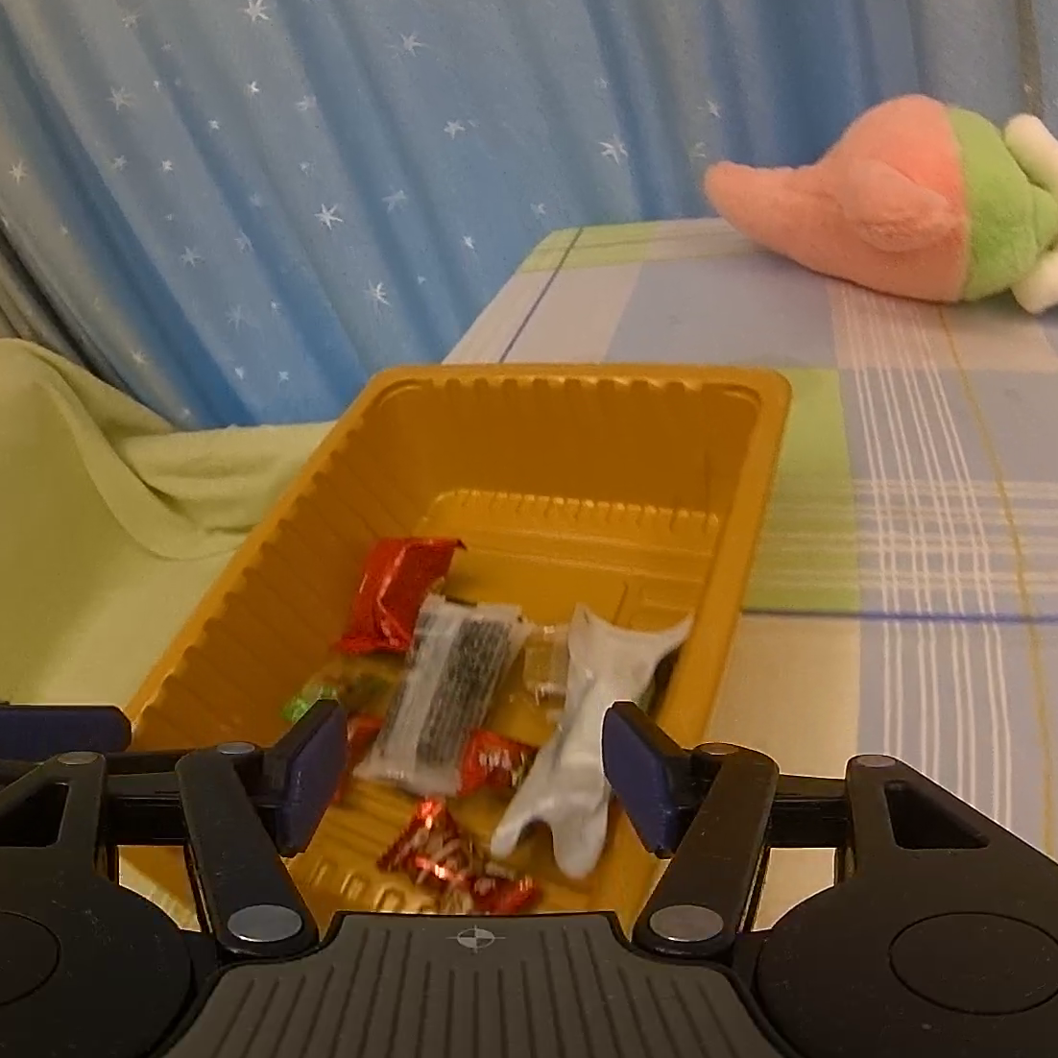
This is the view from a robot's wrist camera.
Quick check: width of the red candy packet seen at [404, 570]?
30 mm.
How far from the red candy packet seen at [404, 570] is the plush toy seen at [926, 203]?
346 mm.
how long the red candy packet seen at [404, 570] in real life
59 mm.
Give me the depth of the orange tray seen at [612, 489].
341 mm.
